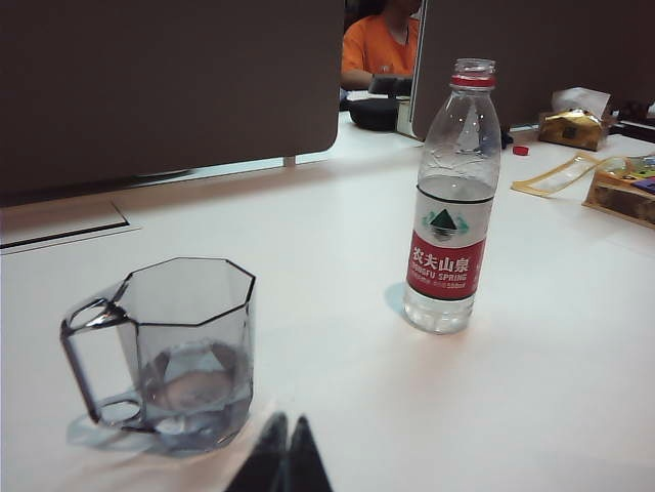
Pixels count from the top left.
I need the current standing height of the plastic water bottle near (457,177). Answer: About 0.219 metres
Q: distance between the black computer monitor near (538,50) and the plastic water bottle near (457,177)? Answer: About 0.938 metres
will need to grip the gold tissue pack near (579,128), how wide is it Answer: About 0.085 metres
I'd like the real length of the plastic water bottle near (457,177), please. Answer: About 0.227 metres
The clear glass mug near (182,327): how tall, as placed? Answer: About 0.102 metres
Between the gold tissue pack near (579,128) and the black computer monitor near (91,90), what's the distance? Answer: About 1.019 metres
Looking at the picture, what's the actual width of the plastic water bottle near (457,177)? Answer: About 0.059 metres
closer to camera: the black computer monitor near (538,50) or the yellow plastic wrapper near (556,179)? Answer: The yellow plastic wrapper
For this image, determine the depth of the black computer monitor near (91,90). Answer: About 0.606 metres
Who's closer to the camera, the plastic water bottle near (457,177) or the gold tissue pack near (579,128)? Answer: The plastic water bottle
